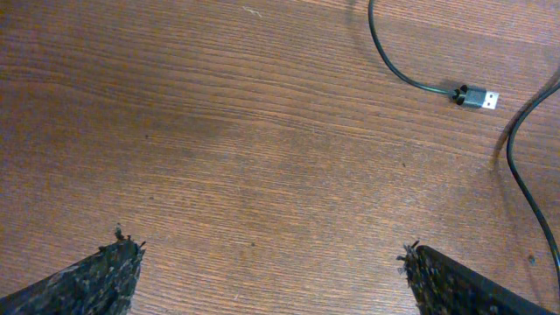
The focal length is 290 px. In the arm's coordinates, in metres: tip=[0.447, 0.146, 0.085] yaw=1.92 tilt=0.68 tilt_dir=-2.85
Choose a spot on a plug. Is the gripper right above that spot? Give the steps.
Plug: at (471, 96)
Going straight down, the gripper lands at: (271, 240)
Gap right in the image ≈ 0.145 m
Gap up in the image ≈ 0.104 m
Image right, in the arm's axes = (cos(yaw), sin(yaw)) = (cos(1.92), sin(1.92)) = (-0.342, 0.940)
Image up, in the arm's axes = (-sin(yaw), cos(yaw)) = (-0.940, -0.342)
Move = gap right * image right + gap up * image up = 0.145 * (-0.342, 0.940) + 0.104 * (-0.940, -0.342) = (-0.147, 0.101) m
Target = tip + move = (0.447, 0.146) + (-0.147, 0.101) = (0.300, 0.247) m
Distance to move = sqrt((-0.147)^2 + 0.101^2) = 0.178 m
Lined up (within 0.02 m)? 0.178 >= 0.02, so no
